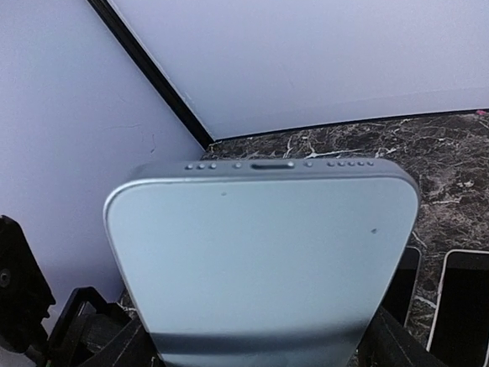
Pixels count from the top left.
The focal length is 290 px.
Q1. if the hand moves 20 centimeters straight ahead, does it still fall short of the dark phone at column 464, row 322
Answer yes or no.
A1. no

